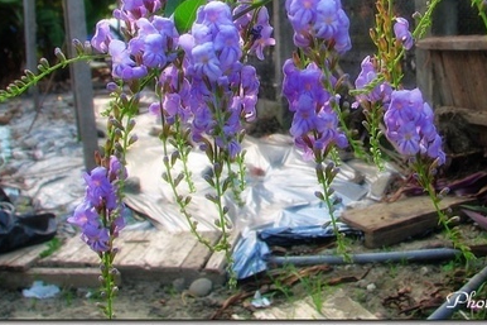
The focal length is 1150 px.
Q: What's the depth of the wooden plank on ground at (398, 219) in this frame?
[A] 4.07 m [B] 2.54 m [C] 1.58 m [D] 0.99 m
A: [A] 4.07 m
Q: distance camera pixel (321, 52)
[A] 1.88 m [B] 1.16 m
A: [A] 1.88 m
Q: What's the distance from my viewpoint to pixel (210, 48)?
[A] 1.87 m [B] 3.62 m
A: [A] 1.87 m
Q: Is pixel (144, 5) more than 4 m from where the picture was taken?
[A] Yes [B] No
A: [B] No
